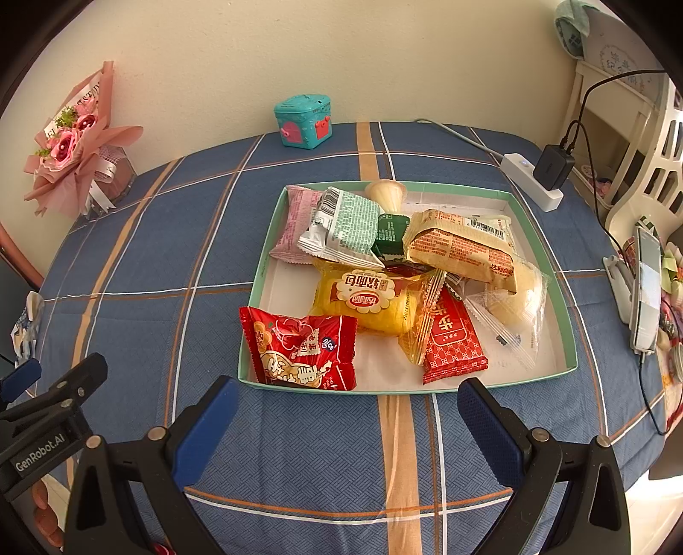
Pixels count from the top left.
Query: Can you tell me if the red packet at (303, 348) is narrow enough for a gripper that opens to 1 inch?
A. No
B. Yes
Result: A
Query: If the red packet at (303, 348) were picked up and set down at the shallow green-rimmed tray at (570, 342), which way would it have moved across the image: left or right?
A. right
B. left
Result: A
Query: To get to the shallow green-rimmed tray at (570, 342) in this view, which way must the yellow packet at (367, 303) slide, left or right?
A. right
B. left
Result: A
